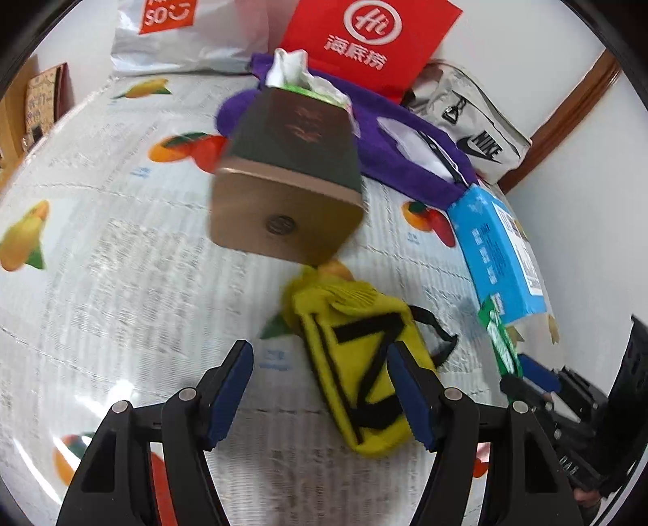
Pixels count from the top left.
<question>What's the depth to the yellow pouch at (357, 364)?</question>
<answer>around 12.9 centimetres</answer>
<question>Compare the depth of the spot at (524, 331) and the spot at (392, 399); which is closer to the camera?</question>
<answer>the spot at (392, 399)</answer>
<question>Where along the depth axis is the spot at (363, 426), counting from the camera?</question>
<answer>around 11.1 centimetres</answer>
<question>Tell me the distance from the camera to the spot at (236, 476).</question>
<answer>around 9.3 centimetres</answer>
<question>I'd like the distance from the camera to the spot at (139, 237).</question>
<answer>around 12.5 centimetres</answer>
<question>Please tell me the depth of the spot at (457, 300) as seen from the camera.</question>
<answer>around 21.6 centimetres</answer>
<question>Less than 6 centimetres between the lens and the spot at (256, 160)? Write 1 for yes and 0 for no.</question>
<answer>0</answer>
